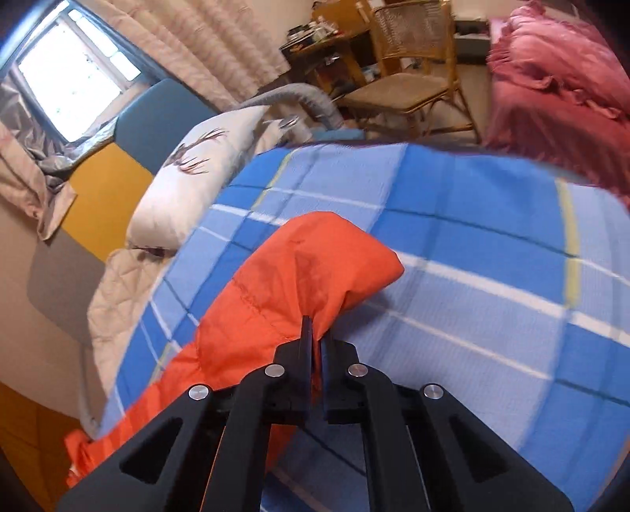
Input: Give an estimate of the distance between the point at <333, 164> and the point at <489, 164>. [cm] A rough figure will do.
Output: My estimate is 14 centimeters.
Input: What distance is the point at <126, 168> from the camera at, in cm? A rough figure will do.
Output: The depth is 66 centimeters.
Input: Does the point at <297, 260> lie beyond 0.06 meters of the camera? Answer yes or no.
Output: yes
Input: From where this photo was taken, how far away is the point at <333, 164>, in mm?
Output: It's 223 millimeters away.
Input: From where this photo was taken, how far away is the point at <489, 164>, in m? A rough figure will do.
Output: About 0.14 meters from the camera.
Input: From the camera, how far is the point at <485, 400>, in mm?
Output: It's roughly 77 millimeters from the lens.
